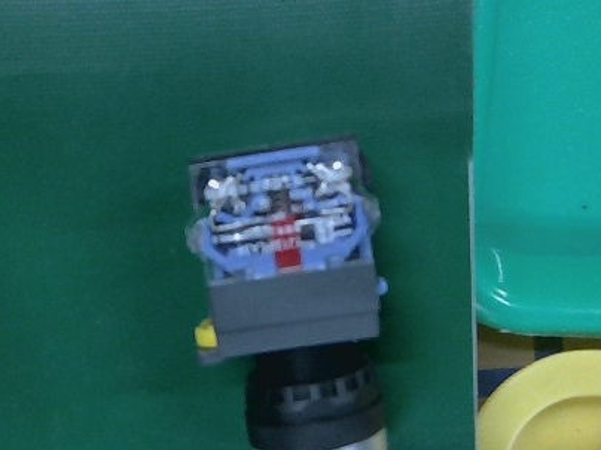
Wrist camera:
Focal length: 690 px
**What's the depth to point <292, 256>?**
13.3 centimeters

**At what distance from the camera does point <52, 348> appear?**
15.5 centimeters

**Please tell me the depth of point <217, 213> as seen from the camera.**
13.4 centimeters

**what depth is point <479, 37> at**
19.7 centimeters

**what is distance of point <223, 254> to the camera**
13.2 centimeters

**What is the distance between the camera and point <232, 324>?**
13.2 centimeters

